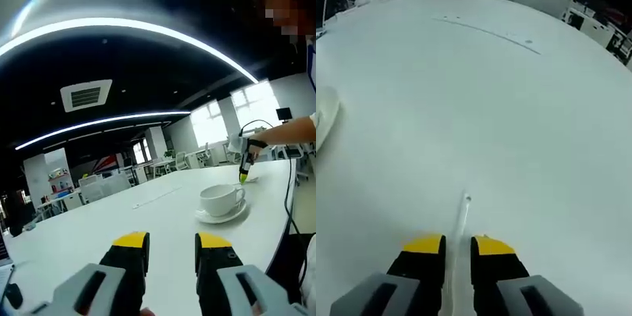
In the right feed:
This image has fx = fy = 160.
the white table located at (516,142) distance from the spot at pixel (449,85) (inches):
4.3
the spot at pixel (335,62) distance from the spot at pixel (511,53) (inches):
14.7
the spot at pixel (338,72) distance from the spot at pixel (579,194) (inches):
16.8
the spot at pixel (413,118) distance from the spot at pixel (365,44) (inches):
11.6
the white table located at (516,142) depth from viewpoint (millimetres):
167
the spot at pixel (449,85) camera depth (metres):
0.193
